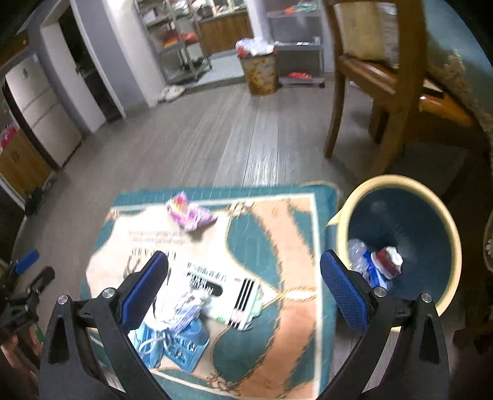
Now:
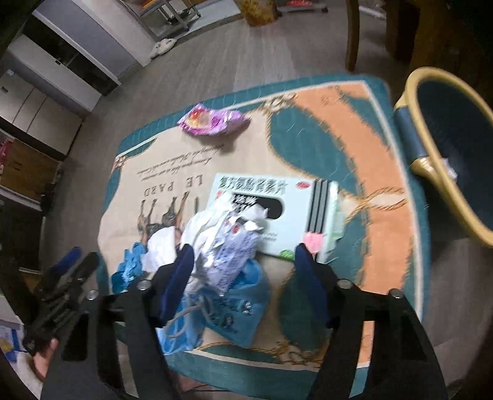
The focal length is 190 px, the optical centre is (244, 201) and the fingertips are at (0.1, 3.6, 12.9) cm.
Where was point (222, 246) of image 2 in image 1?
[179, 309]
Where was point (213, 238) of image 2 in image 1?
[174, 304]
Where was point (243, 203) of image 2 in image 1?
[198, 283]
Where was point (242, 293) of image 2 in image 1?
[188, 336]
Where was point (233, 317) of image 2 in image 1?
[183, 351]
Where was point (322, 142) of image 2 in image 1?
[262, 247]
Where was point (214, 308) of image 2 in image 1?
[172, 343]
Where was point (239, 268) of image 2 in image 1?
[188, 322]
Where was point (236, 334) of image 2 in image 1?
[184, 363]
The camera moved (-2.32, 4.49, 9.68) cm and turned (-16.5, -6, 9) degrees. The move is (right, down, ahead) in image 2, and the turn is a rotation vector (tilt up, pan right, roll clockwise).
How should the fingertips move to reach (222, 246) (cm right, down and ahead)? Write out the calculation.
In image 1: (179, 309)
Lens distortion: too large to triangulate
Depth: about 12.4 cm
Right of the camera = (x - centre x) * depth / focal length = (222 - 244) * 12.4 / 190 = -1.4 cm
Down from the camera = (y - centre y) * depth / focal length = (246 - 201) * 12.4 / 190 = 2.9 cm
From the fingertips = (right, down, depth) - fingertips = (-1.4, 2.9, 12.4) - (0.1, 3.6, 12.9) = (-1.5, -0.7, -0.5) cm
Between the fingers? yes
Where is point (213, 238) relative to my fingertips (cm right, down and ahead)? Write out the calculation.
In image 1: (174, 304)
Lens distortion: too large to triangulate
Depth: about 12.7 cm
Right of the camera = (x - centre x) * depth / focal length = (213 - 244) * 12.7 / 190 = -2.1 cm
Down from the camera = (y - centre y) * depth / focal length = (238 - 201) * 12.7 / 190 = 2.5 cm
From the fingertips = (right, down, depth) - fingertips = (-2.1, 2.5, 12.7) - (0.1, 3.6, 12.9) = (-2.2, -1.1, -0.2) cm
Between the fingers? maybe
